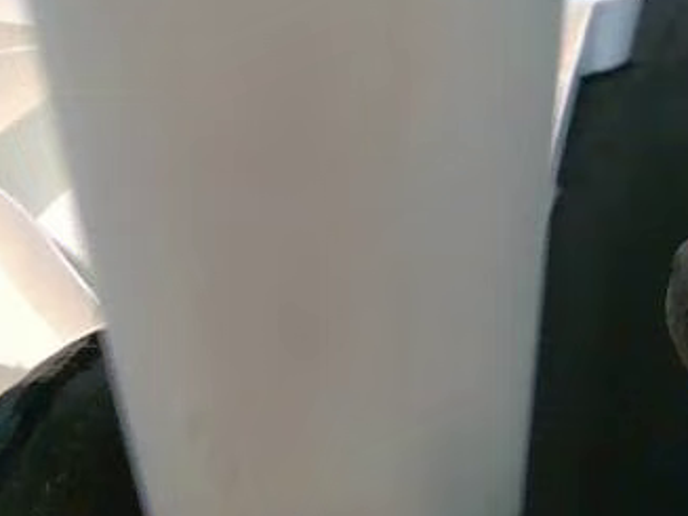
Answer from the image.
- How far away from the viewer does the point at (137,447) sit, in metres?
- approximately 0.069 m
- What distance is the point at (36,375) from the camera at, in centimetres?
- approximately 7.1 cm
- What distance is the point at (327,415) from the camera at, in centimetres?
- approximately 6.0 cm
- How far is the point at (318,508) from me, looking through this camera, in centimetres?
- approximately 7.1 cm
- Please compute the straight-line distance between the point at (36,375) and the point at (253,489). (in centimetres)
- approximately 2.1 cm
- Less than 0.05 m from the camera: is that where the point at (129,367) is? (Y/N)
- N
